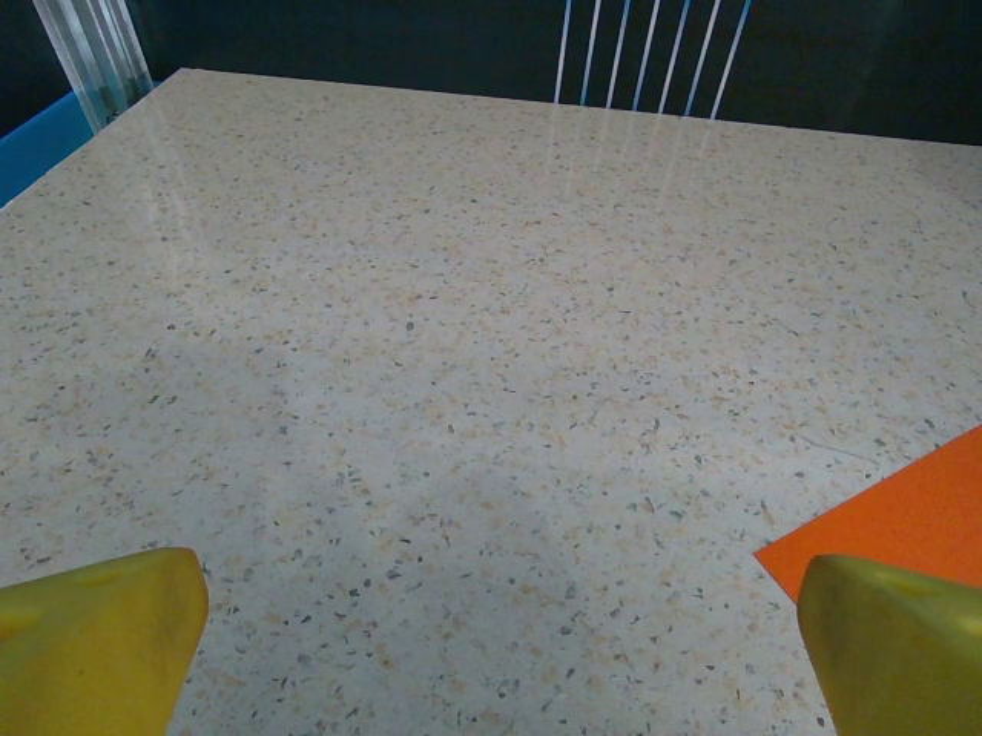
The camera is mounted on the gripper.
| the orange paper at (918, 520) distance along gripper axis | 9.5 centimeters. |
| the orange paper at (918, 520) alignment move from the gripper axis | 14.6 centimeters to the right and 6.8 centimeters down. |
